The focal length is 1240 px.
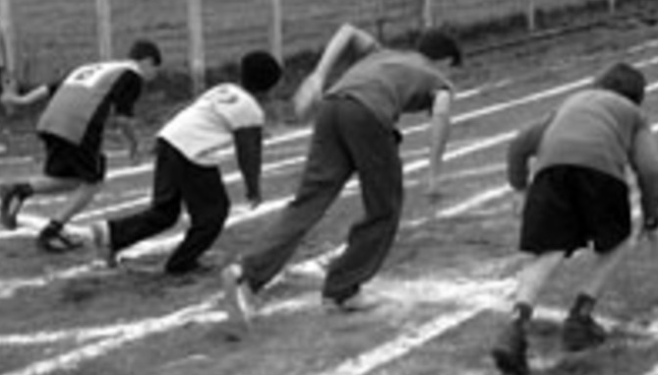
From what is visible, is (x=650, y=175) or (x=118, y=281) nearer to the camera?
(x=650, y=175)

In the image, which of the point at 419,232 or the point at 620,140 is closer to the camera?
the point at 620,140

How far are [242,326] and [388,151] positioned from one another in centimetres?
116

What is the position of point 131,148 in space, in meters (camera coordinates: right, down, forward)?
(-1.34, -0.27, 8.46)

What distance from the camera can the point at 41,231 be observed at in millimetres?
8382

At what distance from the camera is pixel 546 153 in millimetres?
5765

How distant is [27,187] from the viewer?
27.3 feet

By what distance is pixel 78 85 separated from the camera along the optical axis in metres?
8.21

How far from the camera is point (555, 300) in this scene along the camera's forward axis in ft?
22.0

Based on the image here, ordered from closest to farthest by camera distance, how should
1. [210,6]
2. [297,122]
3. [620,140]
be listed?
1. [620,140]
2. [297,122]
3. [210,6]

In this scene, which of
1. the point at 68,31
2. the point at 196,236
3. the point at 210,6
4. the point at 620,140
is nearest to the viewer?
the point at 620,140

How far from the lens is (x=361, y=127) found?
6.28 meters

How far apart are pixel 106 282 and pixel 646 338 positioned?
3.24 metres

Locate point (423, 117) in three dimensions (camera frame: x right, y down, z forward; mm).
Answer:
(1008, -745, 13248)

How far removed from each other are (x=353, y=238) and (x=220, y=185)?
1.28 m

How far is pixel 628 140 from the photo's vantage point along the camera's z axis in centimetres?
577

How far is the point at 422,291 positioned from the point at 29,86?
9.84 metres

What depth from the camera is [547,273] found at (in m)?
5.73

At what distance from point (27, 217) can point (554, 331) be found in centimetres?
475

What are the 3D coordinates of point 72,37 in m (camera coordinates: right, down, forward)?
(-4.77, -2.78, 23.20)

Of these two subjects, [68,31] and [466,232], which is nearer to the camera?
[466,232]

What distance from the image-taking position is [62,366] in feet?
19.8

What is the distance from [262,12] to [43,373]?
835 inches
